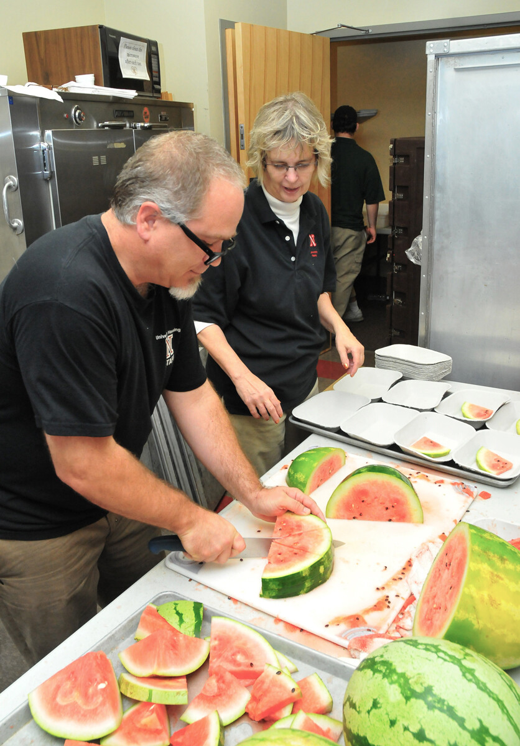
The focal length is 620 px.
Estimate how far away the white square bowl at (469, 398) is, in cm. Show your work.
Edge pixels: (434, 409), (509, 399)
Real size ≈ 26.4 cm
Size in pixels = √((509 − 434)² + (409 − 399)²) = 76 px
Depth = focal length × real size ÷ size in pixels = 620 × 26.4 ÷ 76 = 215.4 cm
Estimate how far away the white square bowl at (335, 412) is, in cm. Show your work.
Edge pixels: (292, 416), (370, 400)
Real size ≈ 27.7 cm
Size in pixels = √((370 − 292)² + (416 − 400)²) = 80 px
Depth = focal length × real size ÷ size in pixels = 620 × 27.7 ÷ 80 = 214.7 cm
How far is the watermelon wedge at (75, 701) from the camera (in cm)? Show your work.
Edge pixels: (28, 695), (120, 695)
Real size ≈ 15.7 cm
Size in pixels = 120 − 28 = 92 px
Depth = focal length × real size ÷ size in pixels = 620 × 15.7 ÷ 92 = 105.8 cm
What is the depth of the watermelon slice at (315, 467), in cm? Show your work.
Edge pixels: (292, 487), (335, 448)
Real size ≈ 16.3 cm
Size in pixels = √((335 − 292)² + (487 − 448)²) = 58 px
Depth = focal length × real size ÷ size in pixels = 620 × 16.3 ÷ 58 = 174.2 cm
